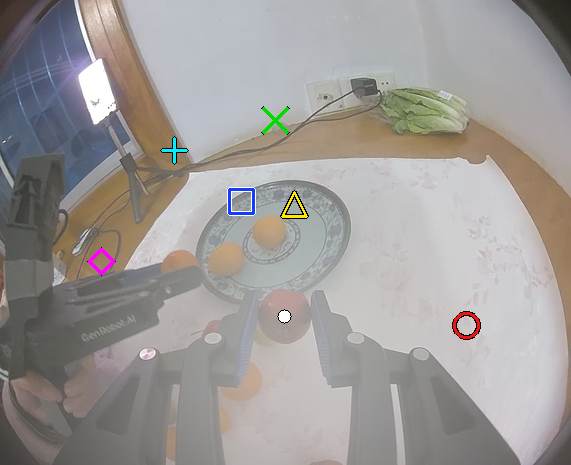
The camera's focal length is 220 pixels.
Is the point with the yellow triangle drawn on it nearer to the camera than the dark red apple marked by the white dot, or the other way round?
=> the dark red apple marked by the white dot
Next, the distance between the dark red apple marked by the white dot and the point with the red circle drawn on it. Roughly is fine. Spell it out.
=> one hundred fifty-eight millimetres
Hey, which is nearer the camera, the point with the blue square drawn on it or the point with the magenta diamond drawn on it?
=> the point with the blue square drawn on it
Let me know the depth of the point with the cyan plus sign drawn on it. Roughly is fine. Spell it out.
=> four hundred fifty-three millimetres
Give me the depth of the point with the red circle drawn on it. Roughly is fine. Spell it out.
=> one hundred twenty-nine millimetres
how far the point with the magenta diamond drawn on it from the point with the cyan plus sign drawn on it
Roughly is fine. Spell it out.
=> three hundred thirteen millimetres
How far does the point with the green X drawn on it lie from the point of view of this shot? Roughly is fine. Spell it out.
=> four hundred eighty-four millimetres
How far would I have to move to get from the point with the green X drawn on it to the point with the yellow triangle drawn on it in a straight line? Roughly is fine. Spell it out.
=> three hundred twenty-nine millimetres
